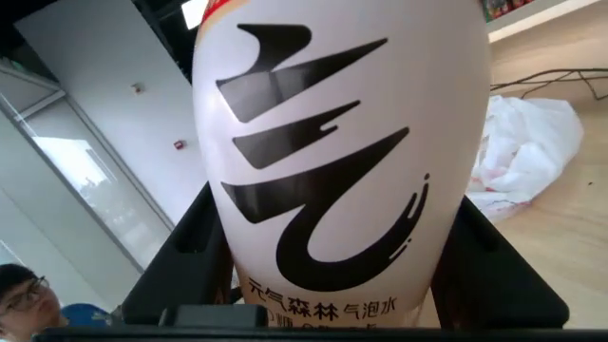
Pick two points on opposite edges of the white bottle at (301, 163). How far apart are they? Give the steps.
Actual size ≈ 6.0 cm
Endpoints: (205, 163), (472, 163)
Size in pixels = 472 - 205 = 267 px
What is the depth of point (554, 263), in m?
0.332
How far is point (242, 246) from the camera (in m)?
0.076
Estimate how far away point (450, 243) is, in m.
0.083
